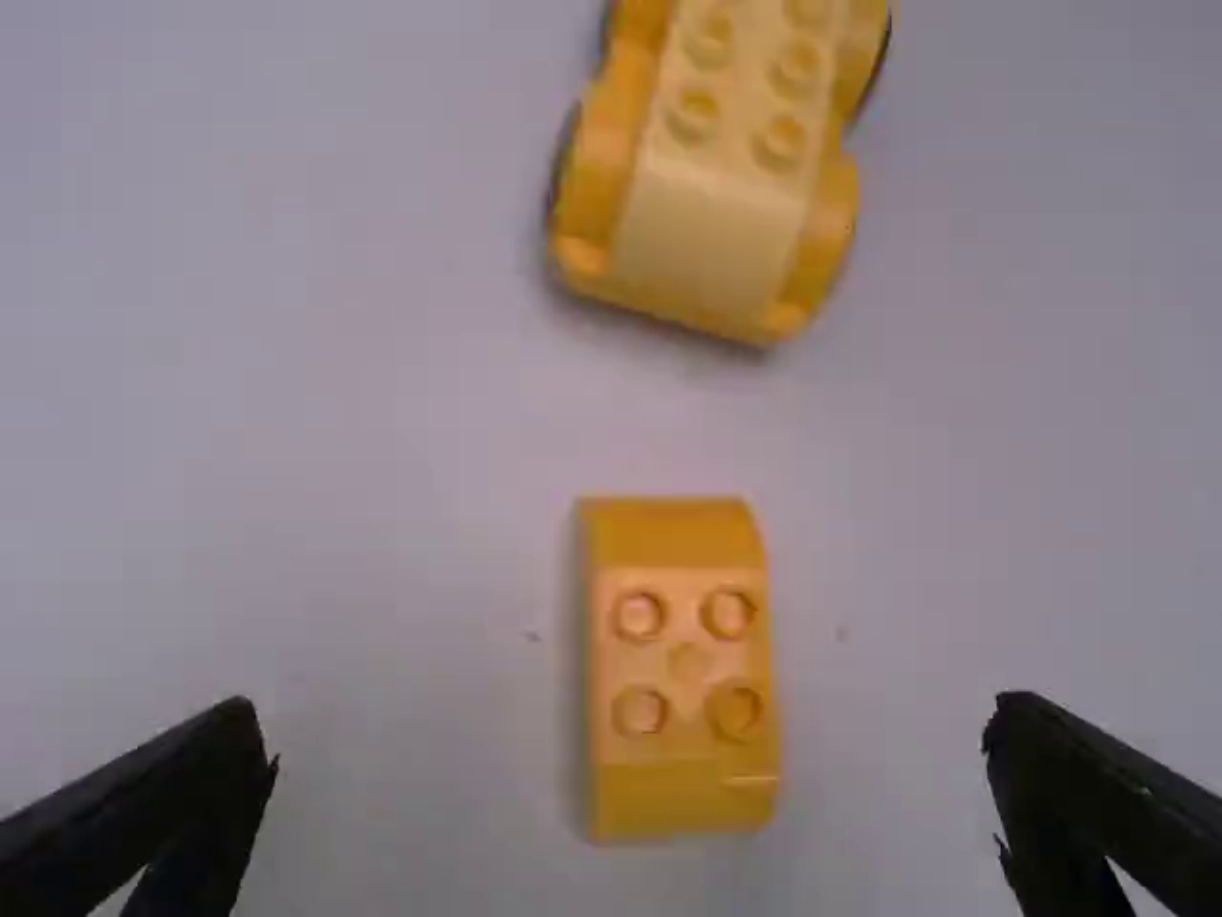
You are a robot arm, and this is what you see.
What is the longest measurement of the yellow block? Use a full sentence.
Answer: The actual length of the yellow block is close to 5.9 cm.
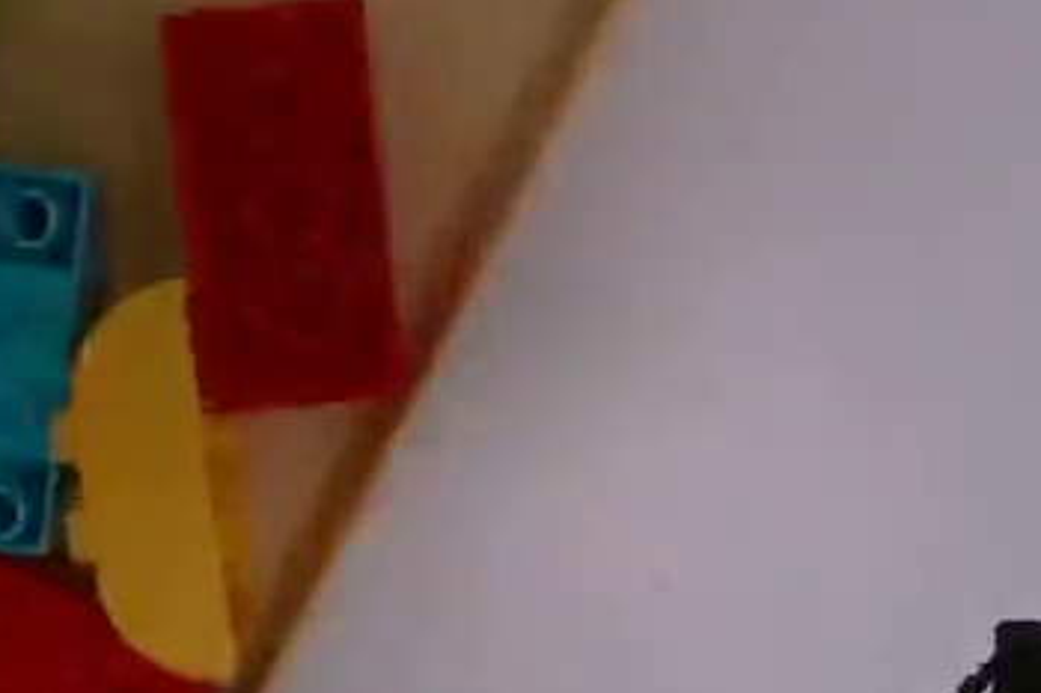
What is the longest measurement of the yellow curved block seen at (156,483)? Use a full sentence.
Answer: The actual length of the yellow curved block seen at (156,483) is close to 6.0 cm.
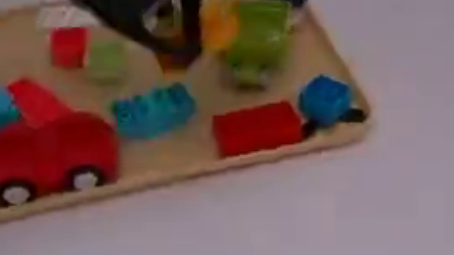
What is the longest measurement of the red brick seen at (255,130)? Use a full sentence.
Answer: The actual length of the red brick seen at (255,130) is close to 6.6 cm.
